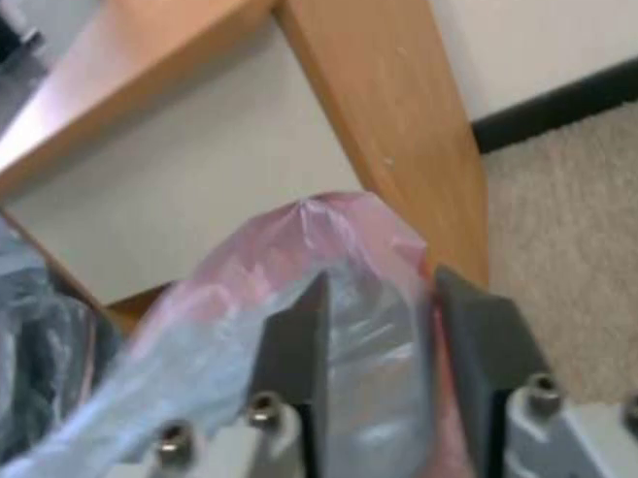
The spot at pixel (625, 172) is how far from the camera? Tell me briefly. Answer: I'd say 0.642m.
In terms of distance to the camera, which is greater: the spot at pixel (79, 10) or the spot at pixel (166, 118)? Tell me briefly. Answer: The spot at pixel (79, 10) is further away.
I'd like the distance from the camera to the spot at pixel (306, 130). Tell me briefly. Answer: Around 0.373m.
